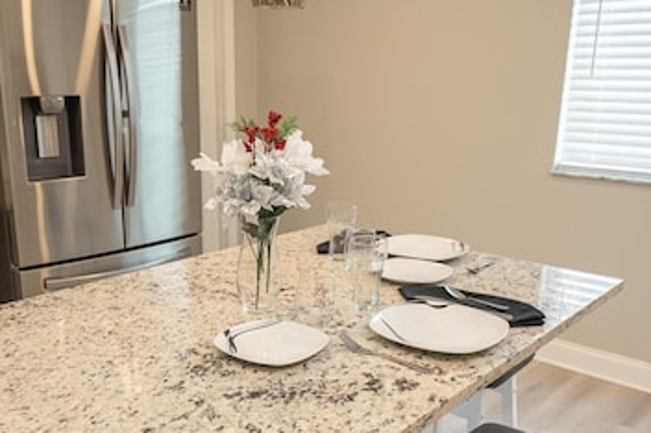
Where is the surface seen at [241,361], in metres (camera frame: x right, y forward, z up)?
(-0.17, 1.23, -0.28)

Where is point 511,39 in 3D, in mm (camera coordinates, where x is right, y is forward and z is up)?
(887, 3329, 845)

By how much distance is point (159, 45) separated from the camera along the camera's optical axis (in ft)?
9.40

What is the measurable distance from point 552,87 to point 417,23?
0.82m

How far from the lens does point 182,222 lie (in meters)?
3.10

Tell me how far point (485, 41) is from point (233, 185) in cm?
244

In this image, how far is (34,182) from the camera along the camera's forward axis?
8.14 feet

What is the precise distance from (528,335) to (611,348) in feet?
6.89

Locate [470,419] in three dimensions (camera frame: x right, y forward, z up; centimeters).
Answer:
(43, 195, -61)

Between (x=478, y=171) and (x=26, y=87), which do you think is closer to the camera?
(x=26, y=87)

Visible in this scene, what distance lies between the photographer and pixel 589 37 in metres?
3.19

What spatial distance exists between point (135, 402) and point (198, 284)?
2.22 ft

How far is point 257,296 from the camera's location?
1.49 m

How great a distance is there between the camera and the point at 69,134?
2.62 meters

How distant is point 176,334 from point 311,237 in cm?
92

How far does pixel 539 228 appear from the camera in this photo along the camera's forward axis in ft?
11.0

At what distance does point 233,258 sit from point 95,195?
40.6 inches

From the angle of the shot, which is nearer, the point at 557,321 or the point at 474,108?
the point at 557,321

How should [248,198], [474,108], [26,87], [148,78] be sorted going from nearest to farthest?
1. [248,198]
2. [26,87]
3. [148,78]
4. [474,108]

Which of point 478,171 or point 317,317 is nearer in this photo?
point 317,317

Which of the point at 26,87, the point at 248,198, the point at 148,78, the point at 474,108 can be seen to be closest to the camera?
the point at 248,198

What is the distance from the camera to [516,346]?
136 cm

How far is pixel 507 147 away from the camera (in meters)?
3.41
